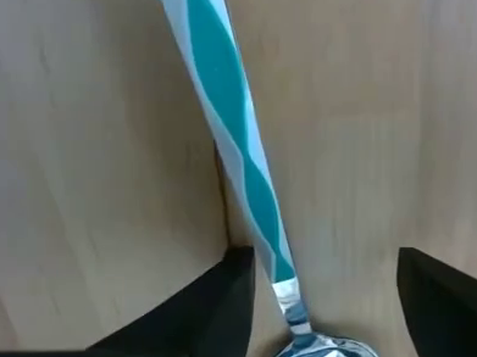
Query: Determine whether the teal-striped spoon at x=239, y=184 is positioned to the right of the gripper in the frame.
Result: no
